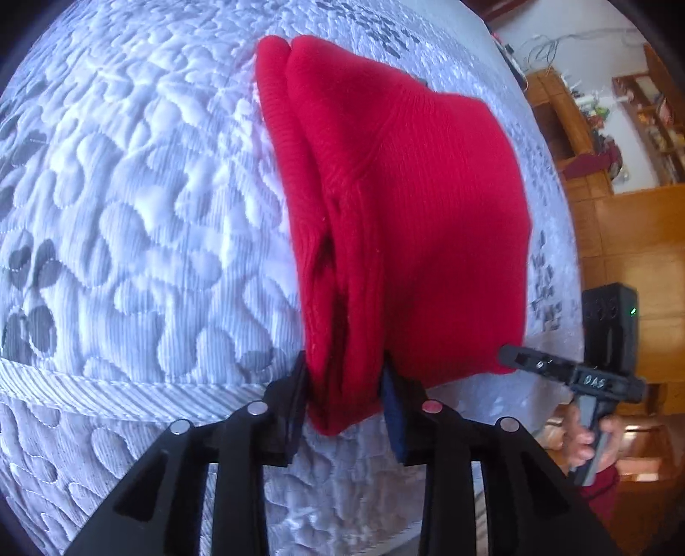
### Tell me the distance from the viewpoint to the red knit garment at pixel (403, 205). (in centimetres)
13.8 cm.

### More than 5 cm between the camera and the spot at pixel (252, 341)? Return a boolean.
True

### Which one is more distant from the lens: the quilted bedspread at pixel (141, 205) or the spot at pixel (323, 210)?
The spot at pixel (323, 210).

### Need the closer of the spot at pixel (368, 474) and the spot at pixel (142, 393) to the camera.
The spot at pixel (142, 393).

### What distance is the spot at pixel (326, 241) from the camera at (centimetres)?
11.2 cm.

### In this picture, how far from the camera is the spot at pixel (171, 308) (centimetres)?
8.2 cm.

